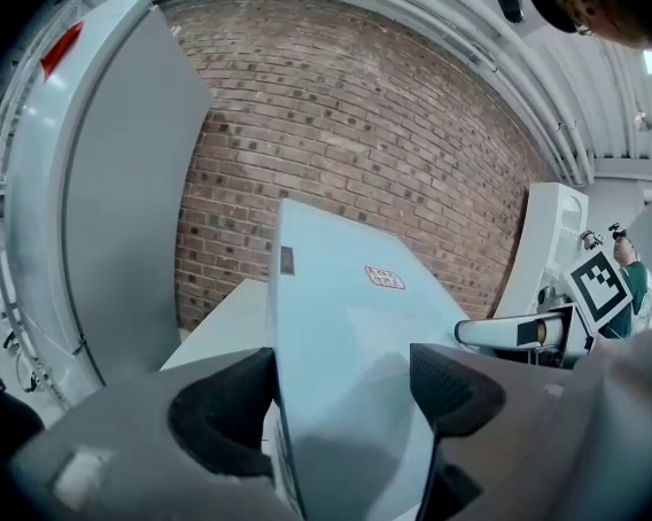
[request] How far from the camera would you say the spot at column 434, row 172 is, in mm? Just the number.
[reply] 750
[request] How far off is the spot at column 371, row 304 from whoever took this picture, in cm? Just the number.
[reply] 11.1
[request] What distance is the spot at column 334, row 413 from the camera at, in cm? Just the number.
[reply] 5.8
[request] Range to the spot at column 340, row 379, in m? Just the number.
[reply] 0.070
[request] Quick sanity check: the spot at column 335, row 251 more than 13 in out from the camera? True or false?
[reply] false
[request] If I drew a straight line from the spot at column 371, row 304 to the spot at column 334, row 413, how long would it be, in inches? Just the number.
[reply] 2.7
